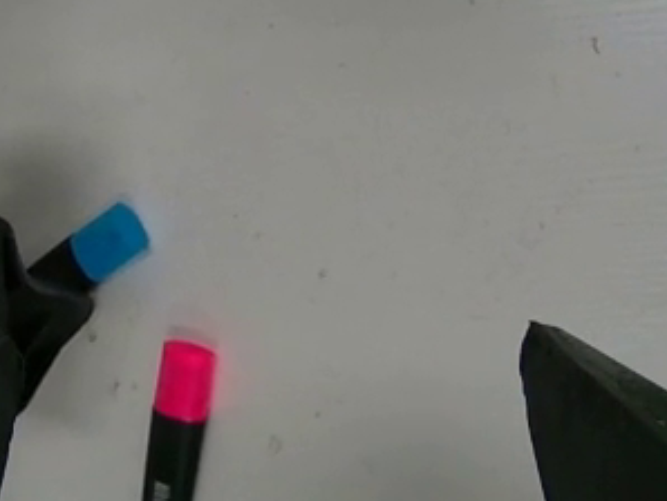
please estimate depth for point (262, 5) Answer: It's 15.2in away.
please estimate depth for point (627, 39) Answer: It's 13.2in away.
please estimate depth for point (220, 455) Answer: It's 16.5in away.
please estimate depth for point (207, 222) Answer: It's 16.1in away.
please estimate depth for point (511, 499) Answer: It's 14.6in away.
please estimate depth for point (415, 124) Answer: It's 14.5in away.
